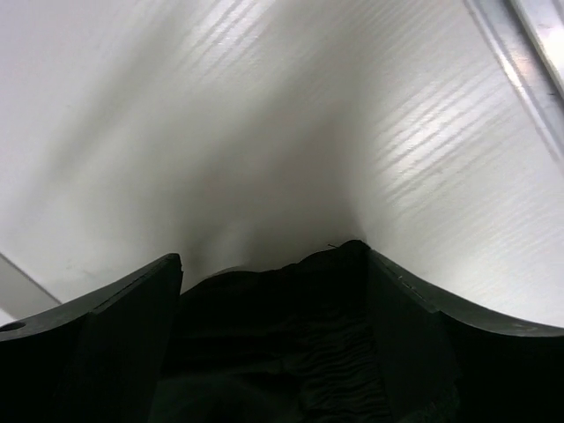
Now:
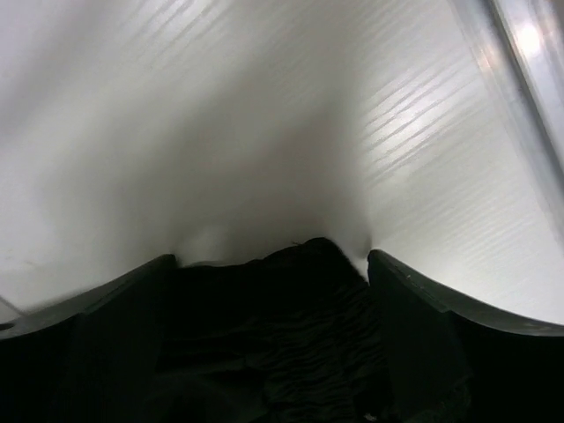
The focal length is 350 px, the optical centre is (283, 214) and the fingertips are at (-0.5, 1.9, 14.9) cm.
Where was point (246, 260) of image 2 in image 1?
[283, 265]
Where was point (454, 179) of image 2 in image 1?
[485, 187]
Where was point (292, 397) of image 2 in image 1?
[328, 403]
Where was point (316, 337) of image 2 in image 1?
[350, 342]
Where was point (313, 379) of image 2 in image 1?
[347, 385]
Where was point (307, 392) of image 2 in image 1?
[343, 399]
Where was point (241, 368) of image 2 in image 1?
[278, 372]
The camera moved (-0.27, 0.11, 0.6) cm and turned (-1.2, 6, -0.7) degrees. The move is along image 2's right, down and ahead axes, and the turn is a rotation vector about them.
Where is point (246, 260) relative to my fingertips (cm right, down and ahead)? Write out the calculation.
In image 1: (283, 265)
Lens distortion: small
With the camera's turn undone = (283, 265) rotated by (1.2, -6, 0.7) degrees = (246, 258)
Shift in y = 258 − 260 = -2 px, too small to triangulate
Depth by eye ≈ 15.4 cm
Right of the camera = (x − centre x) × depth ÷ focal length = (246 − 283) × 15.4 ÷ 350 = -1.6 cm
Down from the camera = (y − centre y) × depth ÷ focal length = (260 − 214) × 15.4 ÷ 350 = 2.0 cm
Offset = (right, down, depth) − fingertips = (-1.6, 2.0, 15.4) − (-0.5, 1.9, 14.9) = (-1.1, 0.1, 0.5) cm
Between the fingers? yes
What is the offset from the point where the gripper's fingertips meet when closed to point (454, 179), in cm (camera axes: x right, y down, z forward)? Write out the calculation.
In image 1: (485, 187)
Lens distortion: small, but the parallax is too slight for a reliable depth
Depth by eye ≈ 13.7 cm
Right of the camera = (x − centre x) × depth ÷ focal length = (454 − 283) × 13.7 ÷ 350 = 6.7 cm
Down from the camera = (y − centre y) × depth ÷ focal length = (179 − 214) × 13.7 ÷ 350 = -1.4 cm
Offset = (right, down, depth) − fingertips = (6.7, -1.4, 13.7) − (-0.5, 1.9, 14.9) = (7.2, -3.3, -1.2) cm
Between the fingers? no
